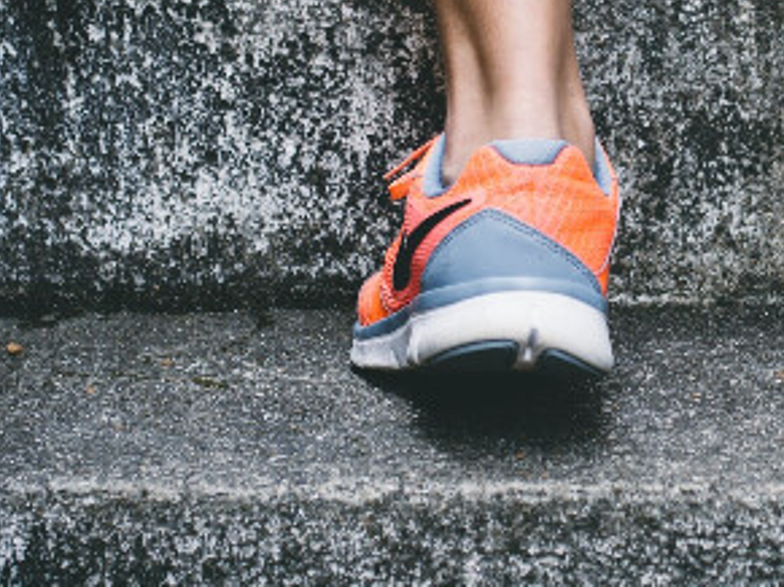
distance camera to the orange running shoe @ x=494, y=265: 76.0 cm
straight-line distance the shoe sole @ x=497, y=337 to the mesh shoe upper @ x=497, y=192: 6.9 cm
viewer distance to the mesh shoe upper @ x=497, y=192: 78.1 cm
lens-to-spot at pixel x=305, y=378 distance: 83.4 cm
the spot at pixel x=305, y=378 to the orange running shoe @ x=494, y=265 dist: 13.4 cm
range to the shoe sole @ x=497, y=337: 74.8 cm
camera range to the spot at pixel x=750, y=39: 90.7 cm
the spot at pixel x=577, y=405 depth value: 80.4 cm
